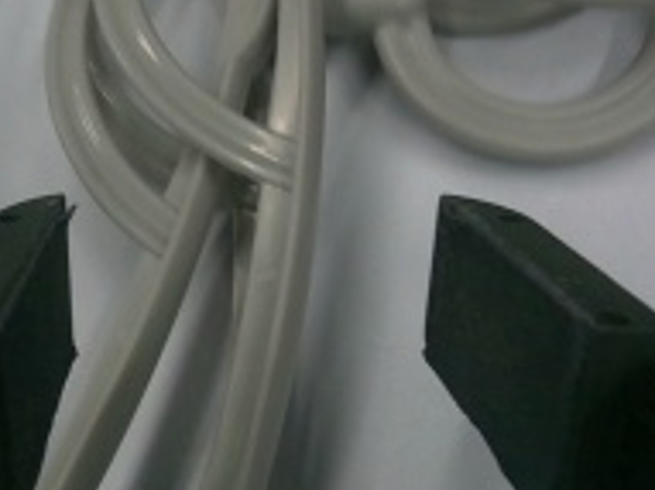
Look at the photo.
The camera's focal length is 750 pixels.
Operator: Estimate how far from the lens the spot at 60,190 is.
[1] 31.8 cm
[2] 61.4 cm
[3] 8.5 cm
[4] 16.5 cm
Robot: [4]
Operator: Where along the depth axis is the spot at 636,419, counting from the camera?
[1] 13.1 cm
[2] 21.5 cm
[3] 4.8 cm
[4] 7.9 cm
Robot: [4]
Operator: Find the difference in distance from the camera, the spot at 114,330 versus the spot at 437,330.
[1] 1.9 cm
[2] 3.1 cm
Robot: [2]
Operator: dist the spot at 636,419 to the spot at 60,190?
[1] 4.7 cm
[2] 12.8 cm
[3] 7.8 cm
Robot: [2]
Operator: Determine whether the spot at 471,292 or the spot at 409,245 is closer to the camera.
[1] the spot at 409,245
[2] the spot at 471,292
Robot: [2]
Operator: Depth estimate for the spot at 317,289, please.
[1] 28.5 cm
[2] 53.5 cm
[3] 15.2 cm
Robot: [3]
